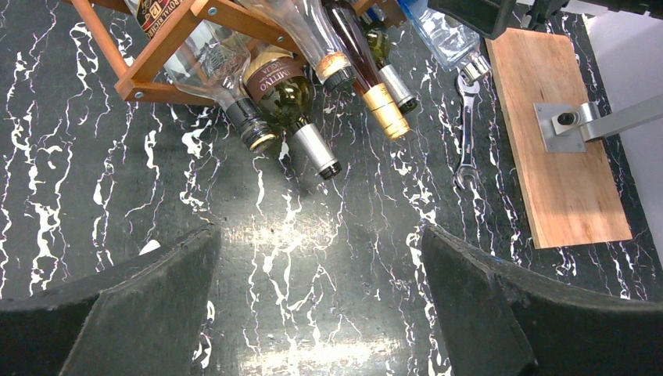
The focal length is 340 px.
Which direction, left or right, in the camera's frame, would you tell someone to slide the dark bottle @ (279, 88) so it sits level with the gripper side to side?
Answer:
right
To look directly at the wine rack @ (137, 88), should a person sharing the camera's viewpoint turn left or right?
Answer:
left
